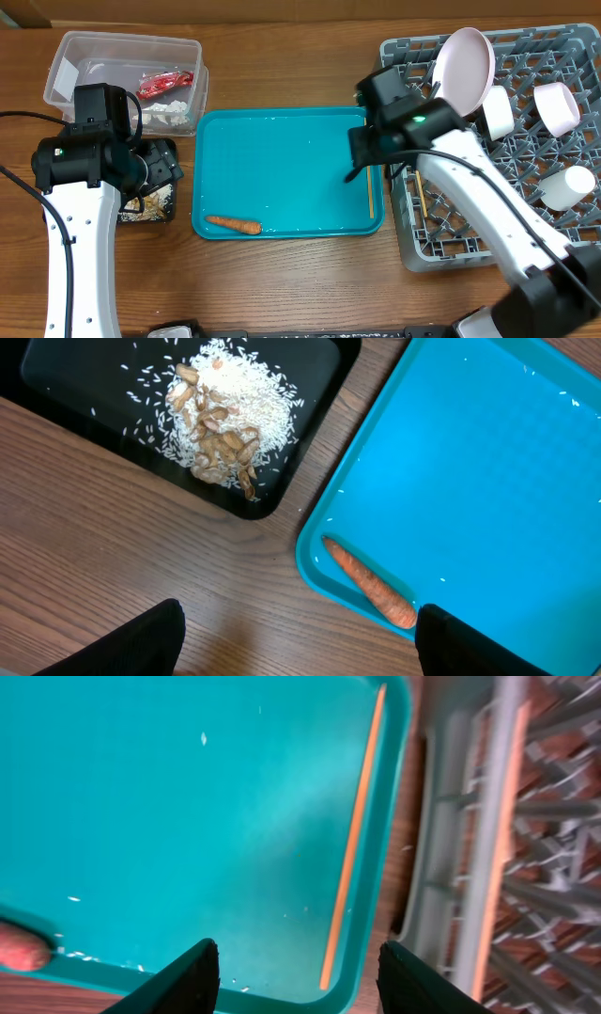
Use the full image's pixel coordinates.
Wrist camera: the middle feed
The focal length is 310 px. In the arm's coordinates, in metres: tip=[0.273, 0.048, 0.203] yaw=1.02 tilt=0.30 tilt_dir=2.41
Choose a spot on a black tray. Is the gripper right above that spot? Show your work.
Black tray: at (57, 395)
Spot straight below the gripper: (289, 508)
Gap right in the picture ≈ -0.208 m
Gap up in the picture ≈ 0.104 m
Picture right, in the arm's axes = (cos(yaw), sin(yaw)) = (cos(1.02), sin(1.02)) = (0.523, 0.852)
Picture up, in the arm's axes = (-sin(yaw), cos(yaw)) = (-0.852, 0.523)
Move = gap right * picture right + gap up * picture up = -0.208 * (0.523, 0.852) + 0.104 * (-0.852, 0.523) = (-0.197, -0.123) m
Goal = tip + move = (0.273, 0.048) + (-0.197, -0.123) = (0.076, -0.075) m
Length of the move = sqrt((-0.197)^2 + (-0.123)^2) = 0.232 m
Lined up (within 0.02 m)? 0.232 >= 0.02, so no
